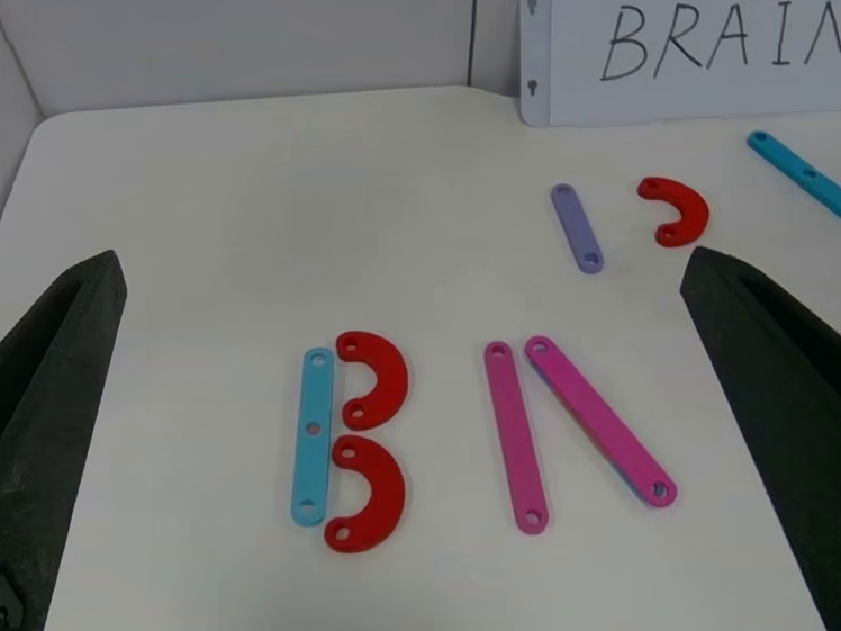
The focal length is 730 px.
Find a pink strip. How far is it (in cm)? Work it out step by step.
Location: (614, 440)
Edges: (529, 338), (669, 504)
Span in pixels = √((669 − 529)² + (504 − 338)²) = 217 px
Physical span ≈ 12.6 cm
Depth = focal length × physical span / span in pixels = 730 × 12.6 / 217 = 42.4 cm
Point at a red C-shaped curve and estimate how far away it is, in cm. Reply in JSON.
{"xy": [659, 189], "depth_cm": 53.9}
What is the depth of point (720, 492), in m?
0.402
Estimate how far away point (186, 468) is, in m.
0.438
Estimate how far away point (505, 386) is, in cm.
44.8
